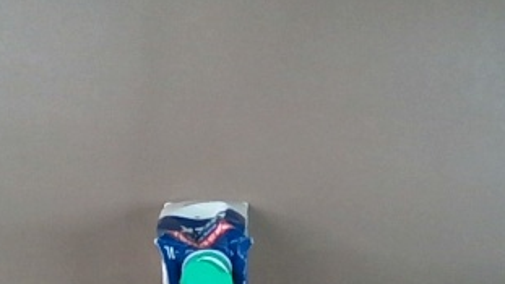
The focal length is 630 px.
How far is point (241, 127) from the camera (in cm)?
55.3
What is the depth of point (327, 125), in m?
0.550
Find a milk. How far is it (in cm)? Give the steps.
Pixel: (207, 281)
Edge pixels: (163, 279), (247, 279)
Size in the image = 247 - 163 = 84 px
Physical size ≈ 5.4 cm
Distance from the camera = focal length × physical size / size in the image = 630 × 5.4 / 84 = 40.5 cm
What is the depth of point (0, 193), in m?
0.568
